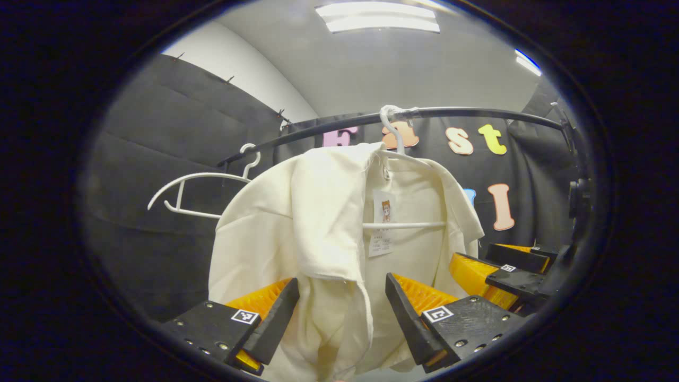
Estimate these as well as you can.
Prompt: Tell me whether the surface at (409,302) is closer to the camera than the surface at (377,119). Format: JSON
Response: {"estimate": true}

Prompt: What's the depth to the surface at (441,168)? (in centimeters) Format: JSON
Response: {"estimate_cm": 22.3}

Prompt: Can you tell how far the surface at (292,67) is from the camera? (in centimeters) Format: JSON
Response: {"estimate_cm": 165.7}

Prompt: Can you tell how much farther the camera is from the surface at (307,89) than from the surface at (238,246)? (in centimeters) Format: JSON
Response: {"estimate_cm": 198.8}

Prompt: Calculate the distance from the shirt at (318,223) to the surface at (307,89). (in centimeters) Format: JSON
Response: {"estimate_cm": 274.6}

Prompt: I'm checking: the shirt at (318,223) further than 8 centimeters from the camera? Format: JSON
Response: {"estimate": true}

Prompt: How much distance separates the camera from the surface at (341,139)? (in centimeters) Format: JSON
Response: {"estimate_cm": 117.2}

